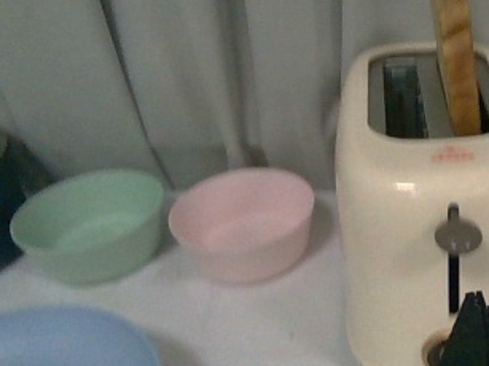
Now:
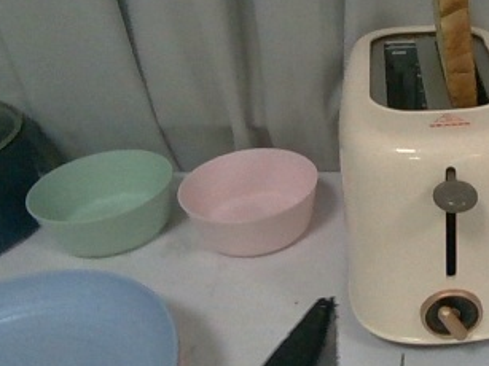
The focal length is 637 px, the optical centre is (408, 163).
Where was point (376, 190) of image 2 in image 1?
[374, 227]
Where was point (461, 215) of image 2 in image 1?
[464, 255]
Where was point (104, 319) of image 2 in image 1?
[89, 356]
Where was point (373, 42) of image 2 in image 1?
[371, 62]
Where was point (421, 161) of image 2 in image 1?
[422, 197]
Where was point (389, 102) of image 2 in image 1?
[388, 128]
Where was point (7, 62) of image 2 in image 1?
out of view
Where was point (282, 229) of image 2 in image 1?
[277, 256]
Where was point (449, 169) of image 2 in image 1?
[452, 207]
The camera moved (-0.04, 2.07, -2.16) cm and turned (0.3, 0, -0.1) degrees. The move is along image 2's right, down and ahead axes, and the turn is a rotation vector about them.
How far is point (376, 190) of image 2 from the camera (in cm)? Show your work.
In image 1: (374, 227)
Lens distortion: small
Corrected for the turn = (374, 227) rotated by (-0.3, 0, 0.1) degrees = (374, 230)
Disparity in y = 230 - 190 = 40 px
Pixels from centre = 230 - 163 = 67 px
Depth = (focal length * move down - pixels from centre * move ahead) / disparity = (637 * 2.07 - 67 * (-2.16)) / 40 = (1318.59 - (-144.72)) / 40 = 1463.31 / 40 = 36.6 cm
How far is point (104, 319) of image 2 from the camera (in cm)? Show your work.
In image 1: (89, 356)
Lens distortion: small
Corrected for the turn = (89, 356) rotated by (-0.3, 0, 0.1) degrees = (88, 359)
Disparity in y = 359 - 319 = 40 px
Pixels from centre = 359 - 163 = 196 px
Depth = (focal length * move down - pixels from centre * move ahead) / disparity = (637 * 2.07 - 196 * (-2.16)) / 40 = (1318.59 - (-423.36)) / 40 = 1741.95 / 40 = 43.5 cm
